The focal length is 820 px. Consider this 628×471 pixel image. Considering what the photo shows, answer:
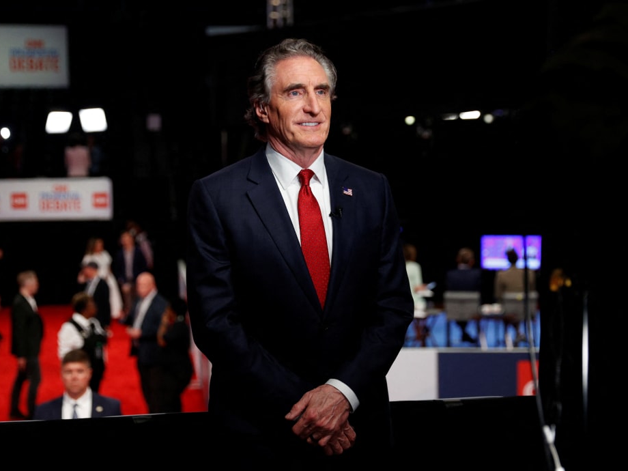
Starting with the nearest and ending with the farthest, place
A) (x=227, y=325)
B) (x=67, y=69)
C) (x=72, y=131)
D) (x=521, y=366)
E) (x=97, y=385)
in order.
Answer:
(x=227, y=325) → (x=521, y=366) → (x=97, y=385) → (x=67, y=69) → (x=72, y=131)

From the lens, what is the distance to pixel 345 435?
1844 millimetres

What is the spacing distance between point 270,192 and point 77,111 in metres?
14.8

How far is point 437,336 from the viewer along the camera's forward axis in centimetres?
1414

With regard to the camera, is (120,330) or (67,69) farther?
(120,330)

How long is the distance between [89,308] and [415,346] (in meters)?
6.47

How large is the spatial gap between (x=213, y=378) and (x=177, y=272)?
1098cm

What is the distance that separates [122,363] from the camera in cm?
1137

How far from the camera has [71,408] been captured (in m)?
5.27

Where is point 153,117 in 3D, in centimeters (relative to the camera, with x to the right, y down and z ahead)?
(-313, -231, 1590)

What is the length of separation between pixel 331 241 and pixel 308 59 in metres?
0.43

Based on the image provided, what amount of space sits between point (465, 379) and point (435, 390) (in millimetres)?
245

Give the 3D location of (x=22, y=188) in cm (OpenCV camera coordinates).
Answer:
(-380, -61, 1058)

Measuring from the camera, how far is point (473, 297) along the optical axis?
1126 centimetres

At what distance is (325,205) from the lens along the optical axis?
194cm

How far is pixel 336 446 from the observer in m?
1.82

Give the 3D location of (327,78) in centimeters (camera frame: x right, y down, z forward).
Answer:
(3, -37, 191)

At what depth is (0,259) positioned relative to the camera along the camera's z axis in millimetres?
16621

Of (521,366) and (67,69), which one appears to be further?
(67,69)

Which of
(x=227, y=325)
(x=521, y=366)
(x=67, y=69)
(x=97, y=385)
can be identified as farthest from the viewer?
(x=67, y=69)

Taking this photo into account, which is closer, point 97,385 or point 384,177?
point 384,177

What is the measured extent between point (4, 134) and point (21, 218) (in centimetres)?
747

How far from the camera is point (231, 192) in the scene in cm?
188
